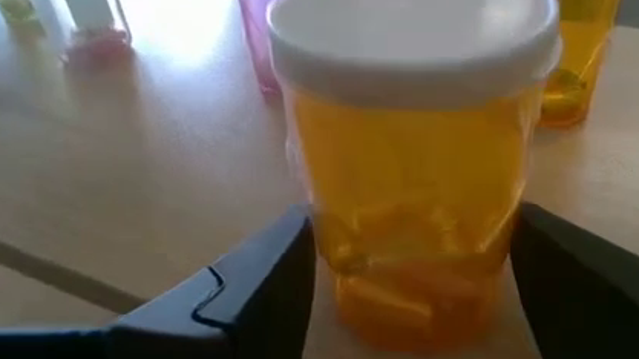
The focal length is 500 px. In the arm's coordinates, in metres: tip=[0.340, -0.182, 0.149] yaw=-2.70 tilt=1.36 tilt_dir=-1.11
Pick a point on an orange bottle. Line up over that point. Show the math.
Orange bottle: pixel (417, 169)
Spot straight below the gripper: (421, 222)
Offset right in the picture ≈ -0.002 m
Offset up in the picture ≈ -0.021 m (measured in the arm's xy plane; from this camera angle, the point appears above the landing spot)
Picture right, in the arm's axes = (cos(yaw), sin(yaw)) = (cos(-2.70), sin(-2.70)) = (-0.904, -0.427)
Picture up, in the arm's axes = (-sin(yaw), cos(yaw)) = (0.427, -0.904)
Move = offset right × picture right + offset up × picture up = -0.002 × (-0.904, -0.427) + (-0.021) × (0.427, -0.904) = (-0.007, 0.020) m
New position = tip + move = (0.340, -0.182) + (-0.007, 0.020) = (0.333, -0.162) m
Length of the move = √((-0.007)² + 0.020²) = 0.021 m
Lined up already (within 0.02 m)? 0.021 ≥ 0.02, so no
